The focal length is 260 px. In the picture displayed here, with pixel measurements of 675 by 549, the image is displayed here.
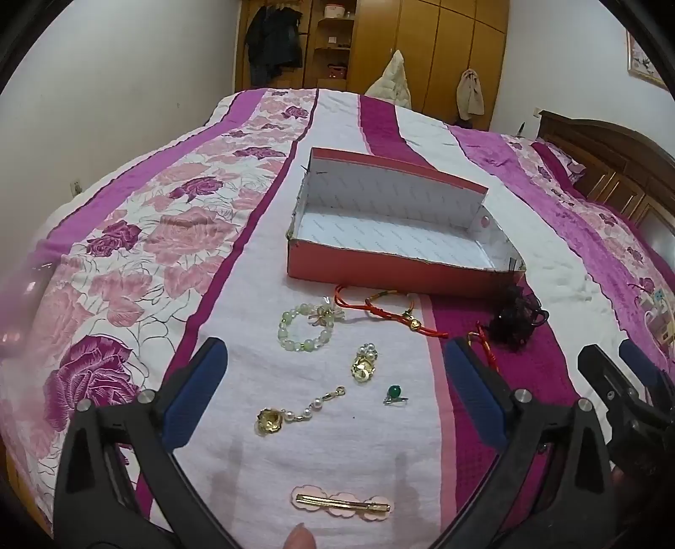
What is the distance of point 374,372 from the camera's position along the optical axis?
0.189m

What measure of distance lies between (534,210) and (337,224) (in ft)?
2.026

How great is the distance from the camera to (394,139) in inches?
35.95

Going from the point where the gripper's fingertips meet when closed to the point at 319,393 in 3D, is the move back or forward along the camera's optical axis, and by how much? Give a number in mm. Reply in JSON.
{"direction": "forward", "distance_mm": 41}

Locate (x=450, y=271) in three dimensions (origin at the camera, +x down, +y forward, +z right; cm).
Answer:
(0.2, 23.8, 11.6)

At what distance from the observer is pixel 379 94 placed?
79.22 inches

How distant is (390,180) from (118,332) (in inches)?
14.80

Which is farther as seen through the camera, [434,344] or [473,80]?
[473,80]

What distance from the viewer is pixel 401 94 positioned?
6.656 ft

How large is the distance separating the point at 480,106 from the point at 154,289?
2.992m

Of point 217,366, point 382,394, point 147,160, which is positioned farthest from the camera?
point 147,160

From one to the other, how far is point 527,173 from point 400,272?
126.7cm

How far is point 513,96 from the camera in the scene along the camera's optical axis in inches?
64.95

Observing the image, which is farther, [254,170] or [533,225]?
[533,225]

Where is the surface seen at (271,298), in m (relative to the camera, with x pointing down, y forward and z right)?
(0.027, 0.232, -0.057)

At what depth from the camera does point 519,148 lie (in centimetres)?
108.3

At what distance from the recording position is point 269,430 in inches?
5.71

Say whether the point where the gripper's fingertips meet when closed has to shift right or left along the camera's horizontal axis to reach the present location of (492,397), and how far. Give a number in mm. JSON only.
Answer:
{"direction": "right", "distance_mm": 49}

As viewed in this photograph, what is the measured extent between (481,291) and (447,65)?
9.062 ft

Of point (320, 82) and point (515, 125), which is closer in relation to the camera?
point (515, 125)

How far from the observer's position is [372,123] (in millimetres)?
984

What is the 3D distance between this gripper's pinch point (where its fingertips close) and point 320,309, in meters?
0.098

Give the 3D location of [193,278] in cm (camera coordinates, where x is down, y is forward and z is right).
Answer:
(0.9, 23.6, -14.2)

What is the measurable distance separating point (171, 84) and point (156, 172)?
1.892 metres

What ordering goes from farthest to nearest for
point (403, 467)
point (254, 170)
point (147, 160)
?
point (147, 160)
point (254, 170)
point (403, 467)

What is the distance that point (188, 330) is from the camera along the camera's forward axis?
0.624 feet

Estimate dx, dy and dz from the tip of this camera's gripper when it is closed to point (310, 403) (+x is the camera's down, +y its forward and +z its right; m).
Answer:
(0.059, 0.033, -0.016)
